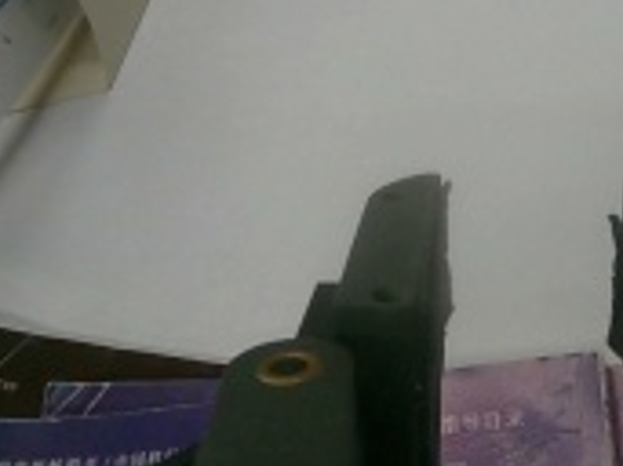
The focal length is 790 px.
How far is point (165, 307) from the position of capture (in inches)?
11.09

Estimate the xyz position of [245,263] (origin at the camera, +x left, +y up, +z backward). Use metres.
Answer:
(0.020, -0.010, -0.273)

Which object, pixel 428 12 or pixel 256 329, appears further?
pixel 428 12

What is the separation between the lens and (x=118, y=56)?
0.373m

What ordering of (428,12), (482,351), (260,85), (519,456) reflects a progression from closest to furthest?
(519,456) → (482,351) → (428,12) → (260,85)

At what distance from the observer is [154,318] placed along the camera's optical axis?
282 millimetres

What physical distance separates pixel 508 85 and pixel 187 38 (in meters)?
0.163

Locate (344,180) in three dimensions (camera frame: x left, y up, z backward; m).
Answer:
(-0.012, 0.018, -0.270)

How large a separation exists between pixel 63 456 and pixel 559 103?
17.6 centimetres

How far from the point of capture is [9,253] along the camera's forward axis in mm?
342

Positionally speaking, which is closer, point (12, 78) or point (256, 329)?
point (256, 329)

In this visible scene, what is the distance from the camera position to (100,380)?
10.63 inches

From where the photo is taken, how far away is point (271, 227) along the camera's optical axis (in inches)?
10.87

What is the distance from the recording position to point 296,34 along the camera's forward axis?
32.5 cm

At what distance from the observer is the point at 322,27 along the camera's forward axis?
319 mm

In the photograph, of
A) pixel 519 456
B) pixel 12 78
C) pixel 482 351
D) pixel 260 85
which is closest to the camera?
pixel 519 456

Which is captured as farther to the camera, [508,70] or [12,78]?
[12,78]

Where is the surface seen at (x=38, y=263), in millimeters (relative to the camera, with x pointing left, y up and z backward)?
(102, -11, -329)

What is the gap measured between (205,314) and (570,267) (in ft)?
0.397

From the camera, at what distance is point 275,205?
0.281 metres

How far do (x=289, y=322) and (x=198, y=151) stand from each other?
95 mm

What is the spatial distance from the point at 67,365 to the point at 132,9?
180mm

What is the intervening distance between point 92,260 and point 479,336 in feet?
0.525
